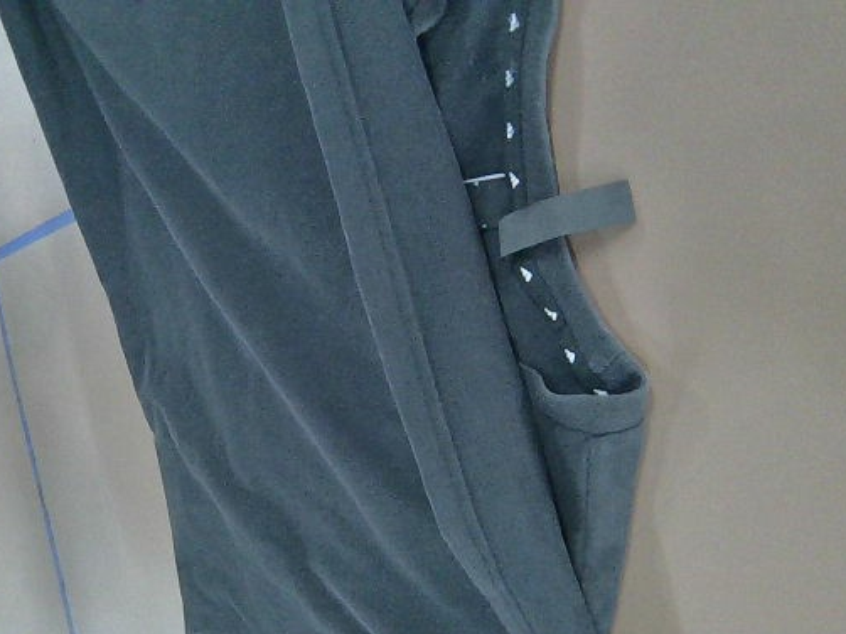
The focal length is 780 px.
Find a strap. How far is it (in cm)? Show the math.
Position in the image: (604, 206)
Edges: (499, 234), (631, 199)
Apparent size = √((631 − 499)² + (234 − 199)²) = 137 px
Actual size ≈ 5.2 cm
Depth = focal length × actual size ÷ apparent size = 780 × 5.2 ÷ 137 = 29.6 cm
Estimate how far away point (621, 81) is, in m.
0.284
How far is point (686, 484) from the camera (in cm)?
29.5
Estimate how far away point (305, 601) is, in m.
0.441
